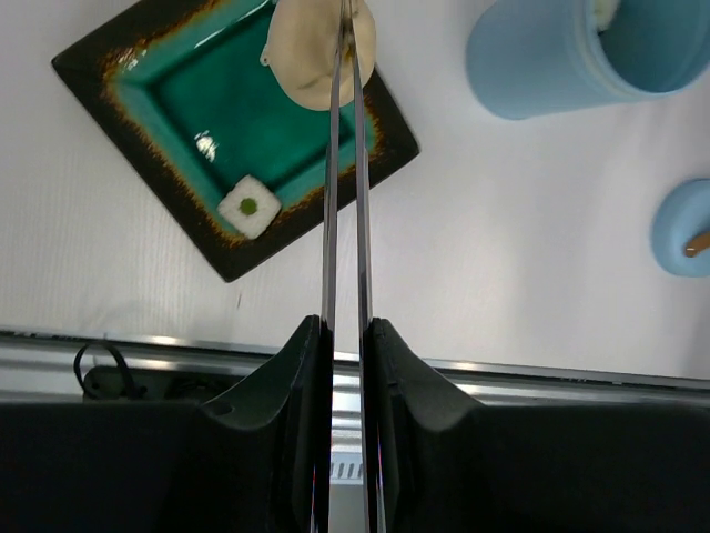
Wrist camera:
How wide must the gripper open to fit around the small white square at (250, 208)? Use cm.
3.9 cm
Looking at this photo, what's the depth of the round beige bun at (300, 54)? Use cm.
19.9 cm
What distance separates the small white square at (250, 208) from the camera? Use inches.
13.6 in
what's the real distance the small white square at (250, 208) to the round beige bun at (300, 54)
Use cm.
16.6 cm
